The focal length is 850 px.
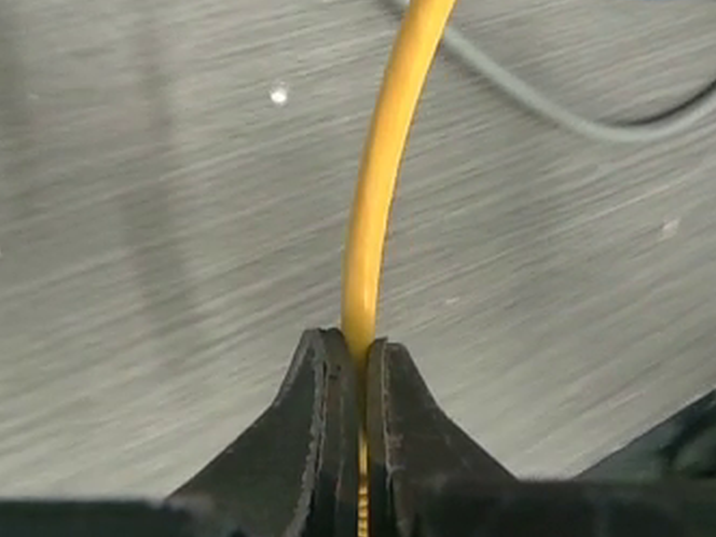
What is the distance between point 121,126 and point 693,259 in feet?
0.813

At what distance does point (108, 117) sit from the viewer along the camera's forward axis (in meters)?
0.200

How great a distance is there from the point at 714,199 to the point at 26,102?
0.271m

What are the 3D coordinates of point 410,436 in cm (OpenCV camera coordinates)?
(0.6, 1.9, 9.5)

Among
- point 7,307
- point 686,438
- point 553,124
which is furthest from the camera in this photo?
point 686,438

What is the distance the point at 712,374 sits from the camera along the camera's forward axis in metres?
0.389

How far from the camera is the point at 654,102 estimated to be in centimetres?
30.4

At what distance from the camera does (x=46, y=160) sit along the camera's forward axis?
0.195m

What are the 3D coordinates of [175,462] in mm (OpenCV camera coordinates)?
(-52, 55, 243)

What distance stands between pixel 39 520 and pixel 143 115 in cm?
18.0

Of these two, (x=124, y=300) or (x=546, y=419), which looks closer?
(x=124, y=300)

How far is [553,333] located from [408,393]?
21.6 cm

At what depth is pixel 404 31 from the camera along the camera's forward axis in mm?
121

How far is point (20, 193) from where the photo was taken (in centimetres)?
19.4

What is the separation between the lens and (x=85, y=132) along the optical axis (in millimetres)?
198

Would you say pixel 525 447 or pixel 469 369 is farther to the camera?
pixel 525 447

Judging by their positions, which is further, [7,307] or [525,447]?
[525,447]

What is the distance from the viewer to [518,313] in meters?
0.302

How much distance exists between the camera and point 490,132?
0.873 ft

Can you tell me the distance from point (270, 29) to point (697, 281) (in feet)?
0.755

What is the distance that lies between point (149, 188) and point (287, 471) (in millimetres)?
139

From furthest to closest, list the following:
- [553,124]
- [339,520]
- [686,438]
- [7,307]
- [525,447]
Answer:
1. [686,438]
2. [525,447]
3. [553,124]
4. [7,307]
5. [339,520]

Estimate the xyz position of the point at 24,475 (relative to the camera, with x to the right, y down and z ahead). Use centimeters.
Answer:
(-8.5, 5.3, 21.8)
